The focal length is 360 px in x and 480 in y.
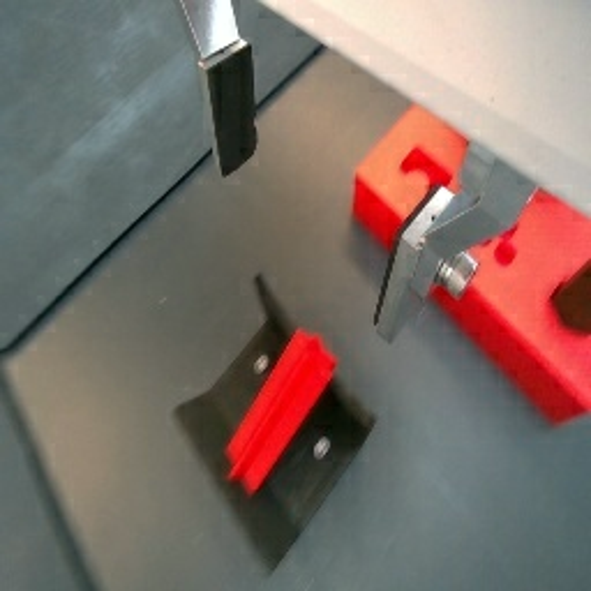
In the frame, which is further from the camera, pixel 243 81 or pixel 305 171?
pixel 305 171

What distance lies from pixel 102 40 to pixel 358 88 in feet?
0.922

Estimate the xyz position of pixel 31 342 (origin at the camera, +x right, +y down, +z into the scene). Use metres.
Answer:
(-0.262, 0.036, 0.363)

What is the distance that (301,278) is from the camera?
1.181 feet

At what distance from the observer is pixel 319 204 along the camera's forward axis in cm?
38.5

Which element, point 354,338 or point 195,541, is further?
point 354,338

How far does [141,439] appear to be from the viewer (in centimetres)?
32.3

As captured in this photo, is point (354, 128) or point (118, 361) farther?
point (354, 128)

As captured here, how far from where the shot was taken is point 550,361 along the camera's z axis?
10.48 inches

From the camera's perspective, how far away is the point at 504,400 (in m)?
0.307

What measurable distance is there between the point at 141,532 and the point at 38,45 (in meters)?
0.348

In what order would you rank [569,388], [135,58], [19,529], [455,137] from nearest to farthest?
[569,388] → [19,529] → [455,137] → [135,58]

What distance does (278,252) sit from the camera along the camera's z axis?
1.218ft

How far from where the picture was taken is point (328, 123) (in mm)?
419

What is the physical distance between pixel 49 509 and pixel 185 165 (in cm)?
28.1

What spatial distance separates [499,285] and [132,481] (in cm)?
33.3

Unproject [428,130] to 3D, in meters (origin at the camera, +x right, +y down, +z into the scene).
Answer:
(0.133, -0.118, 0.342)

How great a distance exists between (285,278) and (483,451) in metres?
0.209

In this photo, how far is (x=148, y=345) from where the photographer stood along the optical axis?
351 mm

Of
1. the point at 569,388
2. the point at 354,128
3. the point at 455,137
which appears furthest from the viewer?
the point at 354,128

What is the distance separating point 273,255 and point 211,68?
0.769 feet

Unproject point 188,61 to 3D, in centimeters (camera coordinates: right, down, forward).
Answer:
(-11.0, -19.2, 39.1)

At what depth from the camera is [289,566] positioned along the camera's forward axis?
0.926ft
